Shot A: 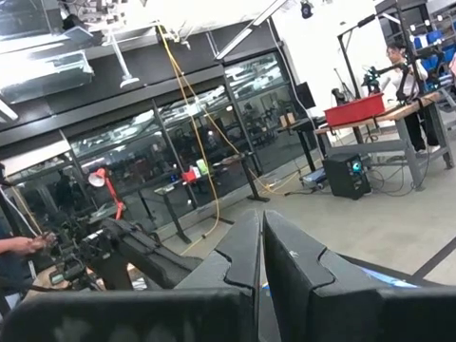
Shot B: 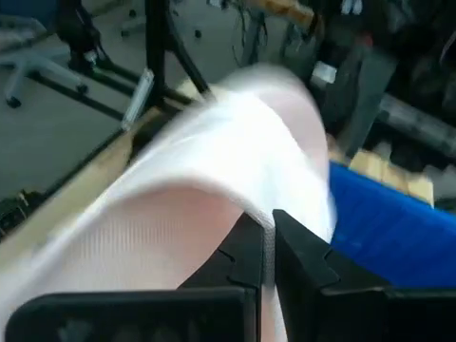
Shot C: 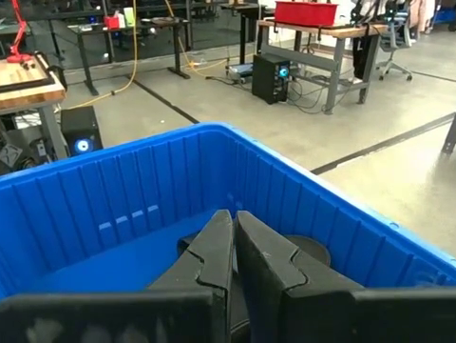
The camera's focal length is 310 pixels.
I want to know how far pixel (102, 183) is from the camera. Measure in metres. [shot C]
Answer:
~0.5m
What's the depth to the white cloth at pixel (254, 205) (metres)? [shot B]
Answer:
~0.1m
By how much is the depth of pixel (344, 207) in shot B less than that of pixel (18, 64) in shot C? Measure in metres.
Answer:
1.4m
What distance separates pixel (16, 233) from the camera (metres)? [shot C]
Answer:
~0.5m
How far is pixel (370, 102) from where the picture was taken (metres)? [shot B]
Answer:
~0.2m
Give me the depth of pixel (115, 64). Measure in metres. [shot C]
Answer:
~4.8m
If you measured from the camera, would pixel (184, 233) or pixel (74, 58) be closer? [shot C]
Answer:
Pixel (184, 233)
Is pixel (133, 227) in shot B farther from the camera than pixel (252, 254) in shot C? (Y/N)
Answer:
Y
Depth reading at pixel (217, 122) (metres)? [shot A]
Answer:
~5.3m
